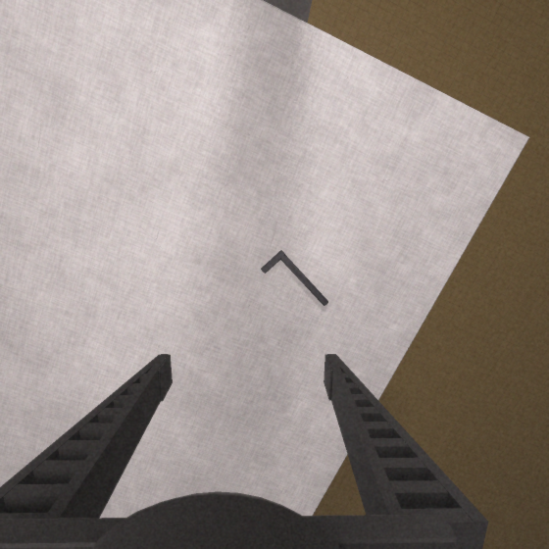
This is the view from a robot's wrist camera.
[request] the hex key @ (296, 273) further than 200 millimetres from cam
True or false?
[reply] true
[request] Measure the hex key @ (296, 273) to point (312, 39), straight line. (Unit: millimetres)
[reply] About 215 millimetres apart.
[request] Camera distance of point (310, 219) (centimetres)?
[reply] About 31.3 centimetres.
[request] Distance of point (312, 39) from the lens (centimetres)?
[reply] Somewhere near 27.6 centimetres.
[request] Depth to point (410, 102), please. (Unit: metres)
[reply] About 0.289 metres.
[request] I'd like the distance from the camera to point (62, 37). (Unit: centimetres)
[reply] 27.2 centimetres, roughly.
